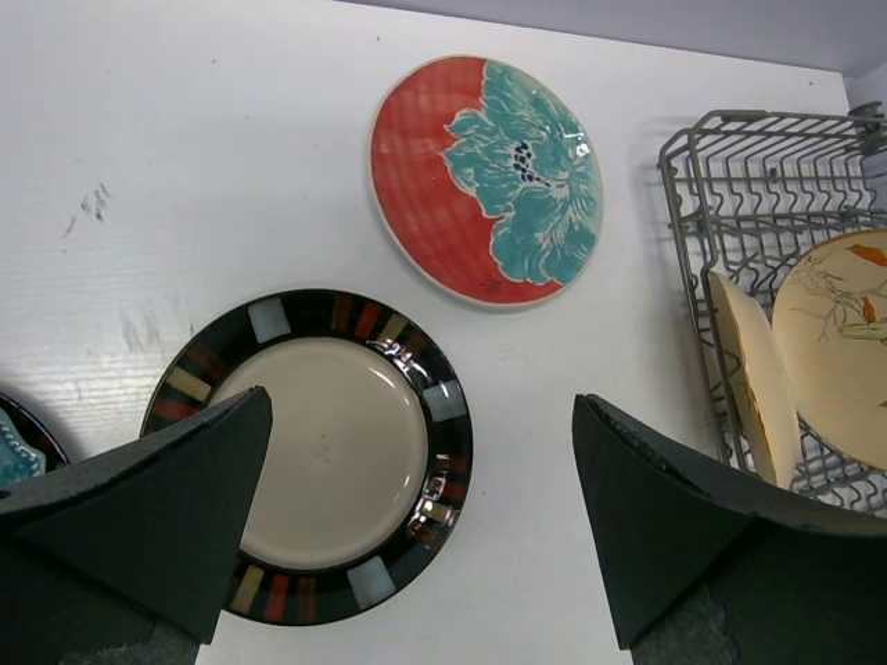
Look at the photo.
Question: lateral delta fingertips to the striped plate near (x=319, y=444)
No need to be exact.
Answer: 81mm to the left

Question: how far forward must the claw go to be level with the striped plate
No need to be exact.
Answer: 102mm

